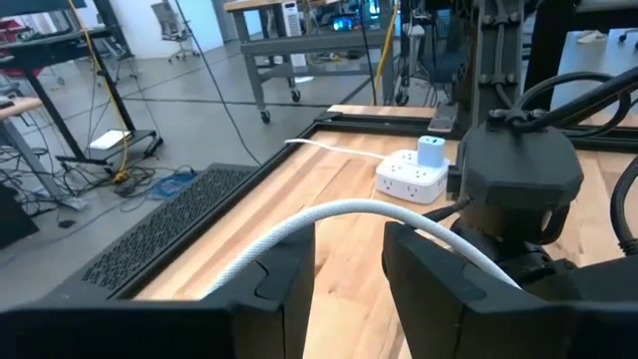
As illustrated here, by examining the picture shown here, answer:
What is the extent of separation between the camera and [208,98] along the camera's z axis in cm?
397.9

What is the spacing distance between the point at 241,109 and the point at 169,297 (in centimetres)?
335.0

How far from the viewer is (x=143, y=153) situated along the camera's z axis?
294.1cm

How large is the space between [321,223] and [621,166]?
0.524m

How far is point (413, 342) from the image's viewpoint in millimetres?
83

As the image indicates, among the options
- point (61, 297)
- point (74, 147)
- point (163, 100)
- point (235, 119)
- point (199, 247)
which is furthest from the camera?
point (163, 100)

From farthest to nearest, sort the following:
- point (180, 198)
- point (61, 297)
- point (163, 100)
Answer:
point (163, 100)
point (180, 198)
point (61, 297)

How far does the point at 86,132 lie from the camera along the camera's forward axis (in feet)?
10.400

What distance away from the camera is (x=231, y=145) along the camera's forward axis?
283.6 centimetres

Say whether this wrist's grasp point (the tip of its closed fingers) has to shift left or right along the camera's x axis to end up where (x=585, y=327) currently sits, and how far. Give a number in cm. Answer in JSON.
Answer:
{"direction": "right", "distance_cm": 1.9}

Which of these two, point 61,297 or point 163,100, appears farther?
point 163,100

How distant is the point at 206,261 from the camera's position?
50.7 cm

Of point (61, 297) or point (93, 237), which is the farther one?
point (93, 237)

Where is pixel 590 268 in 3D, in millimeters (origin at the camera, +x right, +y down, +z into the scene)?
(140, 45, 166)

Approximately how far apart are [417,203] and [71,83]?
5.667 m

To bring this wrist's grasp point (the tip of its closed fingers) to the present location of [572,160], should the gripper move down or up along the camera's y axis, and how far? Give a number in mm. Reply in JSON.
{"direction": "up", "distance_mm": 33}

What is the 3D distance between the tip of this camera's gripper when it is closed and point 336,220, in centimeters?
44.1

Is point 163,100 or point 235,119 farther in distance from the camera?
point 163,100

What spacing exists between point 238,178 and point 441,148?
68.5cm

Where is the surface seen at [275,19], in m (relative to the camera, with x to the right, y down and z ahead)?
(-0.428, -1.509, 2.975)

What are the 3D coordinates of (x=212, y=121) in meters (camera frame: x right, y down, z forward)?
(-1.155, -0.652, 3.419)

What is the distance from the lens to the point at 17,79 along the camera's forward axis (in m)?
2.465

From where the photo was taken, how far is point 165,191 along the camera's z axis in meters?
2.340

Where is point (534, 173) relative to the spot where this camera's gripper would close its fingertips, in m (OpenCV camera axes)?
(0.119, -0.025, 0.085)

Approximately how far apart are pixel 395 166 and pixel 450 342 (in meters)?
0.529

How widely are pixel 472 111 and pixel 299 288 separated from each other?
30.4 cm

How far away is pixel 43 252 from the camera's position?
1.951m
